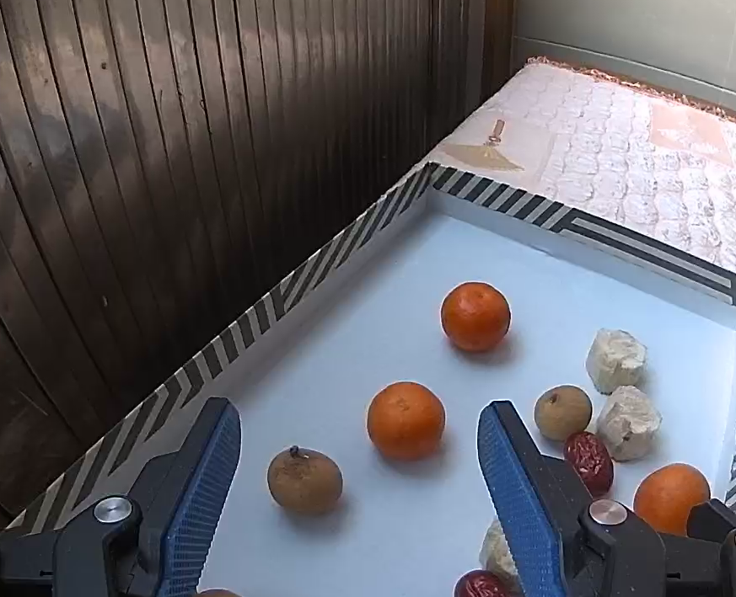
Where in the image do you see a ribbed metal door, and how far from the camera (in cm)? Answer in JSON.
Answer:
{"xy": [162, 118], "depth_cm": 30.1}

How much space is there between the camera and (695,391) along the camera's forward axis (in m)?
0.226

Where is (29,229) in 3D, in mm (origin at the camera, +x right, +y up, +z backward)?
(-183, 37, -236)

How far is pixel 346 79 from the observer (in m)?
0.486

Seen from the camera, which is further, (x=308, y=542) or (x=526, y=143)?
(x=526, y=143)

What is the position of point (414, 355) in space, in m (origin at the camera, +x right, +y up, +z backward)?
(0.023, -0.028, -0.251)

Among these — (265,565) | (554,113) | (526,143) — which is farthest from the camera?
(554,113)

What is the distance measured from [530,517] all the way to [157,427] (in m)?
0.162

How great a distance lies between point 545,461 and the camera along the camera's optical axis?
0.303ft

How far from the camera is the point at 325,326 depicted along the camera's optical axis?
0.267m

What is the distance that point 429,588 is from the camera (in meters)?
0.167

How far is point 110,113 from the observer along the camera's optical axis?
0.860ft

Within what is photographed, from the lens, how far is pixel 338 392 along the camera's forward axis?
23.6 cm

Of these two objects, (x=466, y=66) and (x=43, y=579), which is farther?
(x=466, y=66)

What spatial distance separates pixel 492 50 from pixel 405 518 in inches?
29.75

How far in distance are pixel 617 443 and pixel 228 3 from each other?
1.164 ft

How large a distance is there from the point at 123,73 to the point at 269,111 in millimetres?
152

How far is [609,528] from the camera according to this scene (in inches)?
2.82
